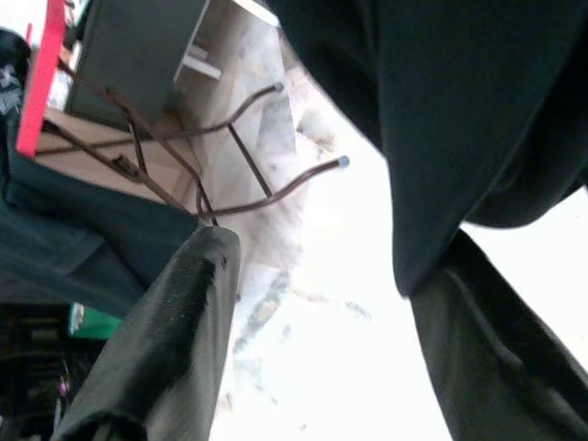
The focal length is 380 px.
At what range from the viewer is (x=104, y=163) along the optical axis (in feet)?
2.52

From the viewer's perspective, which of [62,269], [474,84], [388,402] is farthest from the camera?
[388,402]

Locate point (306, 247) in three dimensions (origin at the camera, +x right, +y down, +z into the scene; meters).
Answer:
(0.024, 0.080, 1.028)

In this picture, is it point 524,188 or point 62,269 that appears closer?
point 524,188

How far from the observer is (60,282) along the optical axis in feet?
1.93

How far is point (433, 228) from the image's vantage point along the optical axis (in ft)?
0.24

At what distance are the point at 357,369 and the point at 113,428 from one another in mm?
871

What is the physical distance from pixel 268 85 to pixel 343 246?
27.28 inches

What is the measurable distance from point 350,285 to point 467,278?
848 mm

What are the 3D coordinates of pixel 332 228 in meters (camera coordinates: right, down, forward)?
(0.090, 0.025, 0.968)

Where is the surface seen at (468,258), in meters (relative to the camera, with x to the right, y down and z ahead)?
(0.034, 0.008, 0.074)

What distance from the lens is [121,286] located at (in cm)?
64.1

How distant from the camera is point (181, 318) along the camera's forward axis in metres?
0.06

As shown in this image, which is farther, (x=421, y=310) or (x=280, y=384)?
(x=280, y=384)

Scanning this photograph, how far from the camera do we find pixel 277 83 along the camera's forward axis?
1238 mm

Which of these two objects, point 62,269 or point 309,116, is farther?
point 309,116

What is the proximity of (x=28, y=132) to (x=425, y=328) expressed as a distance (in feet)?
1.83

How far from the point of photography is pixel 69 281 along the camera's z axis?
1.937 ft

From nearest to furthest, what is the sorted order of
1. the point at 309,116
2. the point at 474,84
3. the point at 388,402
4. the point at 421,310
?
the point at 474,84, the point at 421,310, the point at 388,402, the point at 309,116

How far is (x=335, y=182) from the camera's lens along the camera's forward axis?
0.98 m

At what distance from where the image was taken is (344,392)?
0.87 m

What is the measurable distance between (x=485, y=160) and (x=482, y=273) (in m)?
0.02

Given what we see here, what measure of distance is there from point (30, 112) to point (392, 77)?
0.54 metres
